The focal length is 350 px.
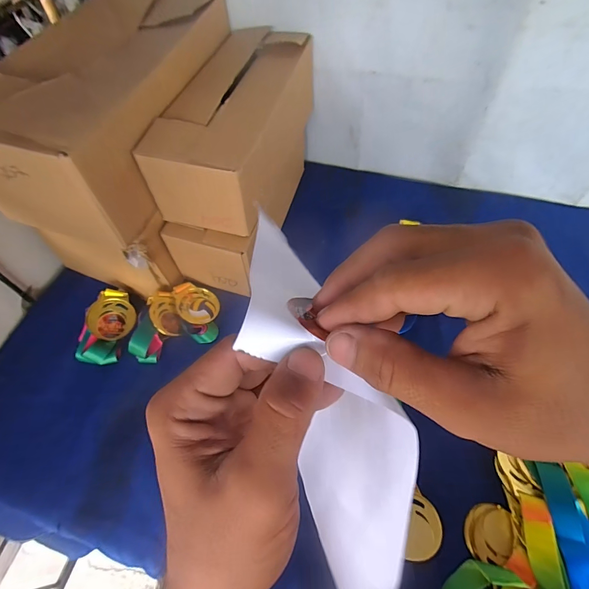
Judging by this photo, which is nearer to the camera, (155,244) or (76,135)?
(76,135)

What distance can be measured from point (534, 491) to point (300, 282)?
1.304ft

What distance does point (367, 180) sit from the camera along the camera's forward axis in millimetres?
686

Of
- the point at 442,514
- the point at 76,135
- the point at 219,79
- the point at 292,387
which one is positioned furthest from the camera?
the point at 219,79

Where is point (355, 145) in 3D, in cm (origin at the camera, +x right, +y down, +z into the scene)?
(11.3, -27.8, 65.9)

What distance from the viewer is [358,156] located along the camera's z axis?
0.68 metres

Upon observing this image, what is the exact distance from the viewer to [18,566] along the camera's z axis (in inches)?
26.91

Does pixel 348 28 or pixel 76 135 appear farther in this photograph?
pixel 348 28

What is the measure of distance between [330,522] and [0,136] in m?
0.47

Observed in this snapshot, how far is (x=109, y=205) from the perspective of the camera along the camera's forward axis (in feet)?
1.29

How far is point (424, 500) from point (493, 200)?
51.4 cm

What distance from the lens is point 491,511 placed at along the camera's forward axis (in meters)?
0.40

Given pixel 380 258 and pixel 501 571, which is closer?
pixel 380 258

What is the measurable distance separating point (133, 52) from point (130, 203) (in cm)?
20.0

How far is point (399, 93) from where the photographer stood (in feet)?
1.83

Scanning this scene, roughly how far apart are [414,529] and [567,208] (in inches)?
23.34

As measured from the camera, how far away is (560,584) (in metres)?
0.33

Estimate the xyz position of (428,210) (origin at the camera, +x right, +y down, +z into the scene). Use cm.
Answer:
(24.0, -15.1, 63.2)

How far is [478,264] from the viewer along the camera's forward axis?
0.12 metres

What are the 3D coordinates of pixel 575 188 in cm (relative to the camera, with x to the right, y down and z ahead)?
(47.6, -18.0, 59.8)

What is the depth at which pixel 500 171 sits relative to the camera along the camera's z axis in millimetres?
608

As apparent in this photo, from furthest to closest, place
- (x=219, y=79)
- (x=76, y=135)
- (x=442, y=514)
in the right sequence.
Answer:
(x=219, y=79)
(x=442, y=514)
(x=76, y=135)

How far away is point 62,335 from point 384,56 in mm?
631
